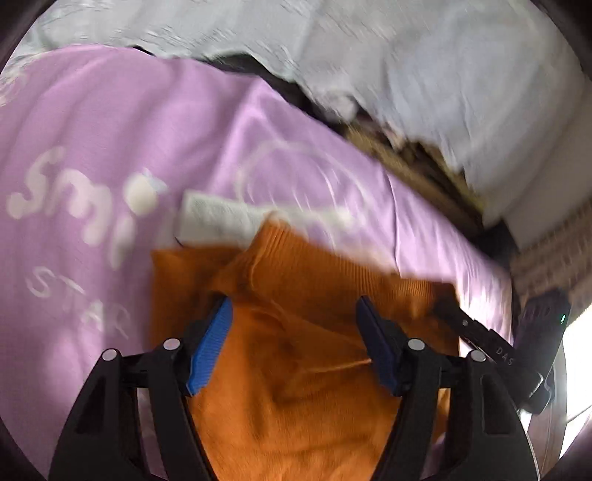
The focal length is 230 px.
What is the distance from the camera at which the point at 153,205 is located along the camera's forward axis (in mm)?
149

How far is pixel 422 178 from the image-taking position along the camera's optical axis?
0.518 meters

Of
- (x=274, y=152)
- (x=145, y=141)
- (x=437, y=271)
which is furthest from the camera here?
(x=437, y=271)

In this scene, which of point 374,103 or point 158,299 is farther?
point 374,103

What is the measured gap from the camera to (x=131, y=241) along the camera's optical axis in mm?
128

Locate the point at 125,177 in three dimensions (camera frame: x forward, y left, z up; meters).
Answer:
(0.138, 0.132, 0.050)

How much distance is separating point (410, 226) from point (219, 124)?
0.958 feet

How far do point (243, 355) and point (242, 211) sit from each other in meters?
0.118

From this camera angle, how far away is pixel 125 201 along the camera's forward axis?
0.133 m

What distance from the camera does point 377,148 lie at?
0.460 meters

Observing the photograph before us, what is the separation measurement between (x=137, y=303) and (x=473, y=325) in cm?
27.1

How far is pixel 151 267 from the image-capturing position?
0.129 metres

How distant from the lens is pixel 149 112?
169 millimetres

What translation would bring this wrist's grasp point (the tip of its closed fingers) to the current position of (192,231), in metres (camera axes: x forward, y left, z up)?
(0.030, 0.077, 0.043)

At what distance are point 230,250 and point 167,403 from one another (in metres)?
0.112

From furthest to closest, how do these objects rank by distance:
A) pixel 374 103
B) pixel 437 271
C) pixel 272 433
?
pixel 374 103, pixel 437 271, pixel 272 433

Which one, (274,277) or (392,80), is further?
(392,80)

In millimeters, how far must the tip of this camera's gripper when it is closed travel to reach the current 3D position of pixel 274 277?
23

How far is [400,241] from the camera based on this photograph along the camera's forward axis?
0.288 m

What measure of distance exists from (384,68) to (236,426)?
20.91 inches

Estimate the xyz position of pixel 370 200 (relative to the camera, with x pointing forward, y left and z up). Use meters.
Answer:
(0.285, -0.100, 0.053)

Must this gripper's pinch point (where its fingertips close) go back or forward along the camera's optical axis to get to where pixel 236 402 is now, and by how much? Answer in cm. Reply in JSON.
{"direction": "back", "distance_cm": 2.7}

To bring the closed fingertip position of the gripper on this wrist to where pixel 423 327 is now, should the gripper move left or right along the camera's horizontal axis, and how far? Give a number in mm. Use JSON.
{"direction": "right", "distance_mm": 126}

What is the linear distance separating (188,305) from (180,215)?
0.246 ft

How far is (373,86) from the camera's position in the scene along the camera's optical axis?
1.153 feet

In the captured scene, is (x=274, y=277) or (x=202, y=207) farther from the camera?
(x=202, y=207)

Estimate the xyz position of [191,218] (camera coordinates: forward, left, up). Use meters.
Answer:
(0.164, 0.079, 0.018)
